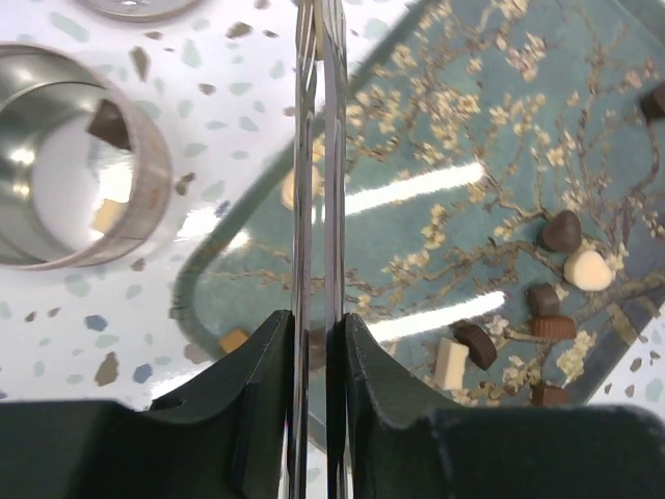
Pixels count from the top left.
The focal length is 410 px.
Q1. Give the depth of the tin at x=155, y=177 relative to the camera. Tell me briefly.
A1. Along the camera's viewing axis, the tin at x=155, y=177 is 27.5 centimetres out.

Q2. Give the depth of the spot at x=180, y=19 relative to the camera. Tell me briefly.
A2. Along the camera's viewing axis, the spot at x=180, y=19 is 30.7 centimetres out.

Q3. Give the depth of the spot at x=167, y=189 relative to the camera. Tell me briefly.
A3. Along the camera's viewing axis, the spot at x=167, y=189 is 30.0 centimetres out.

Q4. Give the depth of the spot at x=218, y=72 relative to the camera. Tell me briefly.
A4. Along the camera's viewing axis, the spot at x=218, y=72 is 30.9 centimetres out.

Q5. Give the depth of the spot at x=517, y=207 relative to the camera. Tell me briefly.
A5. Along the camera's viewing axis, the spot at x=517, y=207 is 32.4 centimetres out.

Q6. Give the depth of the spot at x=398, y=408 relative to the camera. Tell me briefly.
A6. Along the camera's viewing axis, the spot at x=398, y=408 is 6.8 centimetres out.

